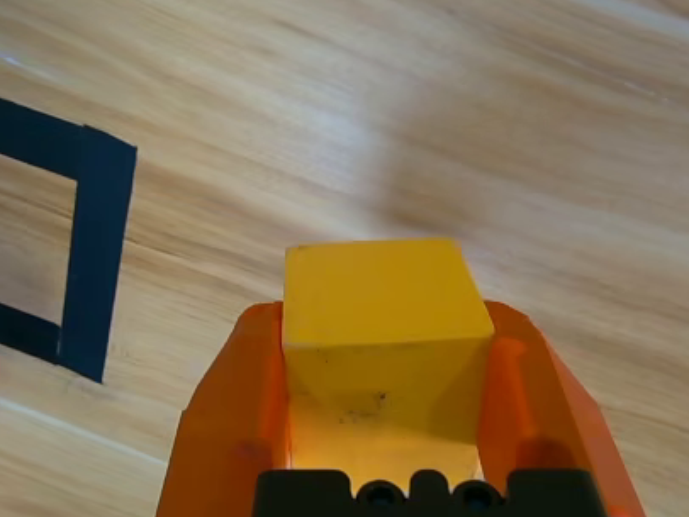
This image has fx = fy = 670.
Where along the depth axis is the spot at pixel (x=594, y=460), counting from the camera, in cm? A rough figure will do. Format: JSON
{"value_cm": 10}
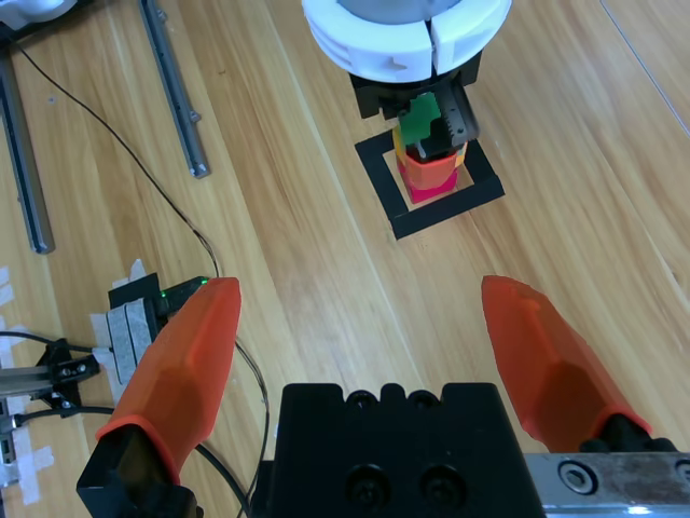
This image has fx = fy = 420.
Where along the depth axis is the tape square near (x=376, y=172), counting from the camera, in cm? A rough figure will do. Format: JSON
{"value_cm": 39}
